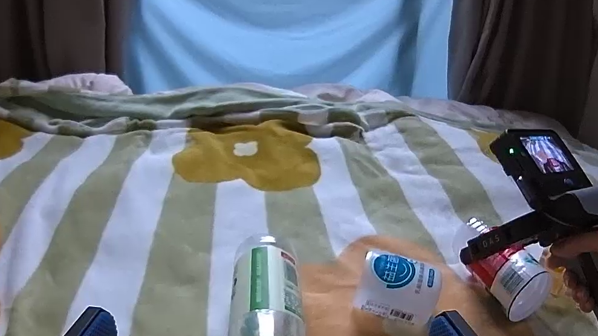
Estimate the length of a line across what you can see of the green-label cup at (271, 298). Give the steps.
Actual size ≈ 5.5 cm
Endpoints: (231, 298), (301, 298)
Size in the image = 301 - 231 = 70 px
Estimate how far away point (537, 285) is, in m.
0.281
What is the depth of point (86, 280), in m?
0.339
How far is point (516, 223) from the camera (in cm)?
25.9
